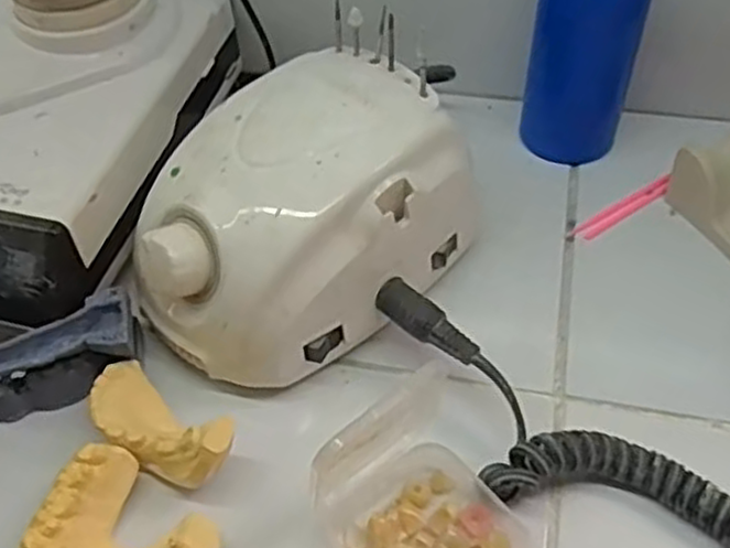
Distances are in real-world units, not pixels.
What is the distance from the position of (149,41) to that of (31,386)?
0.570ft

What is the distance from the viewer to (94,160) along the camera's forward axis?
0.33 meters

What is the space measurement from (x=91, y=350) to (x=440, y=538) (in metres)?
0.15

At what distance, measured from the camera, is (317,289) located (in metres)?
0.31

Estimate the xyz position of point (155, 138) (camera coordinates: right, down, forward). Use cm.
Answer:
(-9.9, -6.4, 36.5)

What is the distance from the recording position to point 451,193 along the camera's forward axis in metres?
0.34

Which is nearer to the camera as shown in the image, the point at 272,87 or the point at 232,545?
the point at 232,545

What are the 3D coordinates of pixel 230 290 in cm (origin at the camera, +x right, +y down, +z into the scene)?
(-5.2, 0.6, 30.2)

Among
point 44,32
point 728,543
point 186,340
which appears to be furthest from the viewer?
point 44,32

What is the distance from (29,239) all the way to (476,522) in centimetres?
20.2

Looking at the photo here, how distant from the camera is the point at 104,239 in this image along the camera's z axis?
1.103 feet

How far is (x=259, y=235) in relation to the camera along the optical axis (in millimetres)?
298

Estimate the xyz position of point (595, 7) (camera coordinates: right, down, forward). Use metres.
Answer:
(0.102, -0.120, 0.361)

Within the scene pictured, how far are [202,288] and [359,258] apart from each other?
63 millimetres

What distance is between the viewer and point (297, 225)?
0.30 meters

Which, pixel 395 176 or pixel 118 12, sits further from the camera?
pixel 118 12

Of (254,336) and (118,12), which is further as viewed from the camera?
(118,12)

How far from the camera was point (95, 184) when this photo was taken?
32.6cm

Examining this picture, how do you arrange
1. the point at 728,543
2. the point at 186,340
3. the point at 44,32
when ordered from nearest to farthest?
the point at 728,543 → the point at 186,340 → the point at 44,32

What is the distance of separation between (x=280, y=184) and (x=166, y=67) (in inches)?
4.45

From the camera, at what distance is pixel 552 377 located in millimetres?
338

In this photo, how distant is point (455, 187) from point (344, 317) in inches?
2.92

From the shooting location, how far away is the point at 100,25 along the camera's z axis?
0.36 metres
